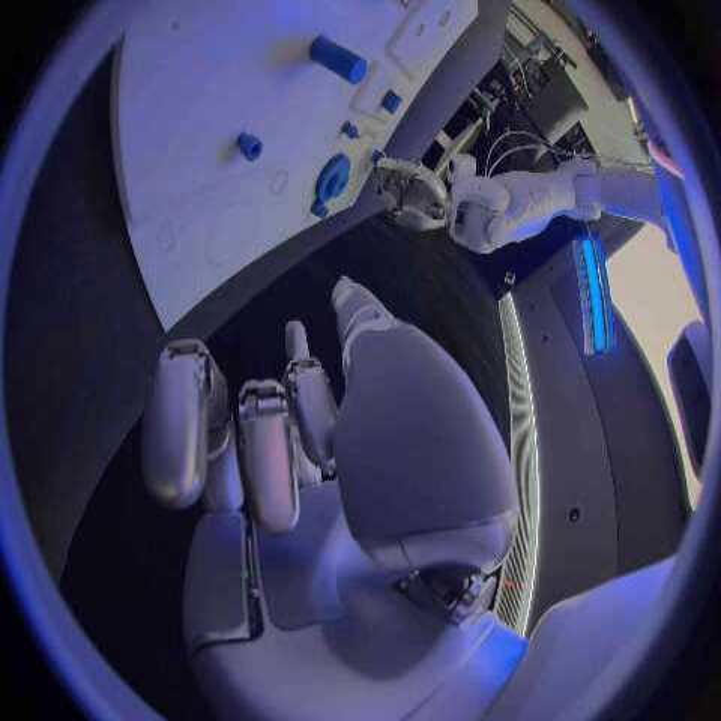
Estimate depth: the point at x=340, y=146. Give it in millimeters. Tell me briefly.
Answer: The point at x=340, y=146 appears at a camera distance of 201 mm.
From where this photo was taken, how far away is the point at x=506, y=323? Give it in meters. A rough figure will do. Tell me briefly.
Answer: The point at x=506, y=323 has a depth from the camera of 2.00 m.
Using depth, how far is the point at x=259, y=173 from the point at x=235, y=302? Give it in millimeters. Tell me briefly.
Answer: From the point at x=259, y=173 to the point at x=235, y=302 it is 172 mm.
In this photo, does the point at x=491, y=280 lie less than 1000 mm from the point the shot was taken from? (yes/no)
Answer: no
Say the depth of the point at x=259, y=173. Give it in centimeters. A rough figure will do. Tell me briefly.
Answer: The camera is separated from the point at x=259, y=173 by 14 cm.
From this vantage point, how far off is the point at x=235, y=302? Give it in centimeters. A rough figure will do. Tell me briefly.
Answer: The point at x=235, y=302 is at a depth of 27 cm.
